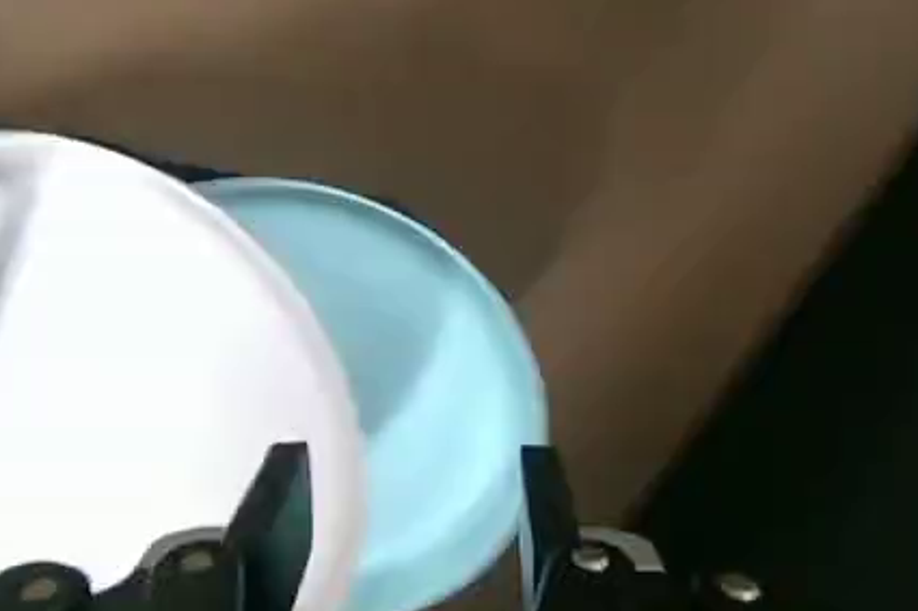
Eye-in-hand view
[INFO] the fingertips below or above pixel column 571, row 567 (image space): above
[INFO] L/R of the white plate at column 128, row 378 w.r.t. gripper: left
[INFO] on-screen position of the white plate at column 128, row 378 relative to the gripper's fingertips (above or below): above
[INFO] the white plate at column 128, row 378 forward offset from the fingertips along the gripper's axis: 2.6 inches
